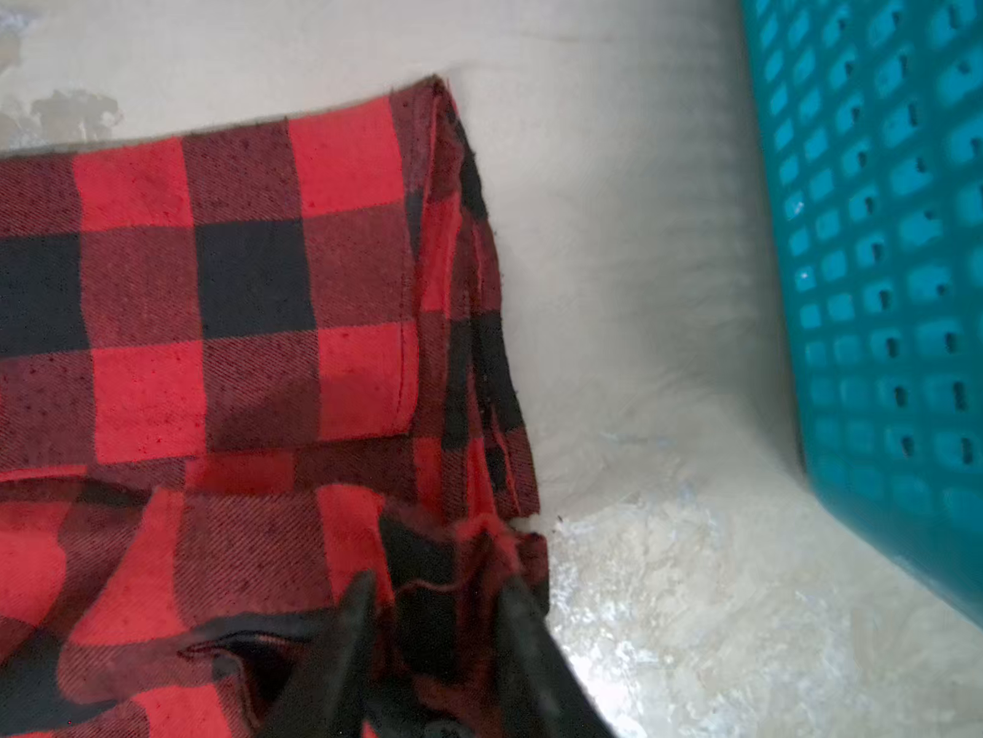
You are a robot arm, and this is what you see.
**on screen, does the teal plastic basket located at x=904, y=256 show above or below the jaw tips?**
In the photo, the teal plastic basket located at x=904, y=256 is above the jaw tips.

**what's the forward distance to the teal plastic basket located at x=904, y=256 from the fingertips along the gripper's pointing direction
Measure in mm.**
To be level with the teal plastic basket located at x=904, y=256, the gripper must still advance 28 mm.

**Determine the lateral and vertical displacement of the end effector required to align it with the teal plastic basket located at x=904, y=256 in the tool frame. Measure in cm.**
To line the gripper up with the teal plastic basket located at x=904, y=256 in its own frame, it should move 10.4 cm right and 6.7 cm up.

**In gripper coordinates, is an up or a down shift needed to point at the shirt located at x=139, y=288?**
In the end effector's frame, pointing straight at the shirt located at x=139, y=288 requires the gripper to move up.

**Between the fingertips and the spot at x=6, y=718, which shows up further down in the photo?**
In the photo, the spot at x=6, y=718 appears further down.

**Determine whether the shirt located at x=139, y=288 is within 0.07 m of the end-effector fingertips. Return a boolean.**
False

